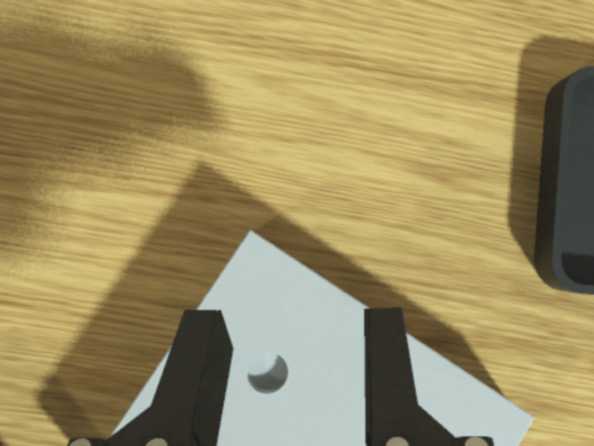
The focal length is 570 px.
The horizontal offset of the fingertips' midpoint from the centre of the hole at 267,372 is 21 millimetres.
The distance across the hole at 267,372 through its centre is 13 millimetres.
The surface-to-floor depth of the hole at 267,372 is 5 millimetres.
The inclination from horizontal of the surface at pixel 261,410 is 0 deg.
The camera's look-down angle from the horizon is 87 deg.
